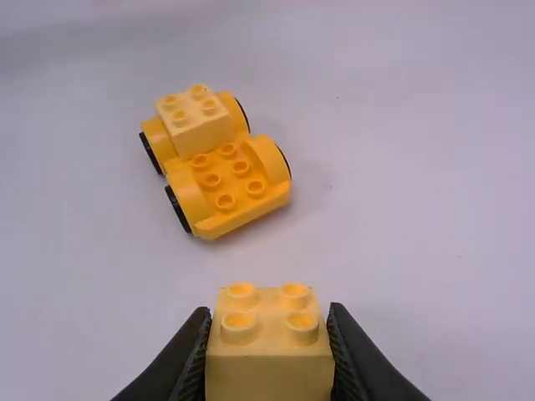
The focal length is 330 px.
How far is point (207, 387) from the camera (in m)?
0.08
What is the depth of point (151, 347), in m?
0.14
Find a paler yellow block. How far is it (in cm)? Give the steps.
Position in the image: (268, 352)
Opposite edges: (208, 341), (328, 341)
Size in pixels = 328 - 208 = 120 px
Physical size ≈ 2.9 cm
Distance = focal length * physical size / size in pixels = 330 * 2.9 / 120 = 8.0 cm
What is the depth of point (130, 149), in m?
0.22
